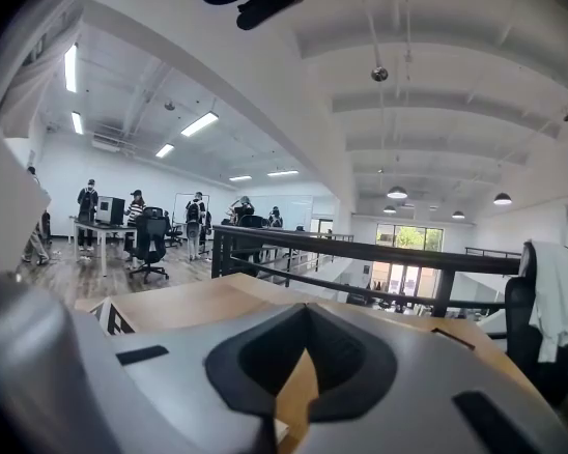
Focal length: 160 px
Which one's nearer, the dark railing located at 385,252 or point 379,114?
The dark railing located at 385,252.
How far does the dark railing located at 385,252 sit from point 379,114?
359.4 centimeters.
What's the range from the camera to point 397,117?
245.3 centimeters.
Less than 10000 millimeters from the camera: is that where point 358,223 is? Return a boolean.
True
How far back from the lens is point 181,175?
522.5 centimeters.
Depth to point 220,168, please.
619.2 centimeters.
